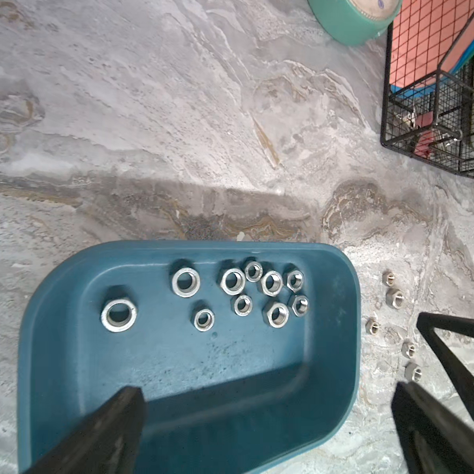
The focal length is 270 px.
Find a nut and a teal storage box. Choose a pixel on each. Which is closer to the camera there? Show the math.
Nut: pixel (395, 298), depth ≈ 36.1 cm
Teal storage box: pixel (250, 389), depth ≈ 26.3 cm
Depths: 26.3 < 36.1
Closer to the camera: teal storage box
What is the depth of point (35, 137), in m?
0.186
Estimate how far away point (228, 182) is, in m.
0.253
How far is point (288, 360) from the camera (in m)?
0.285
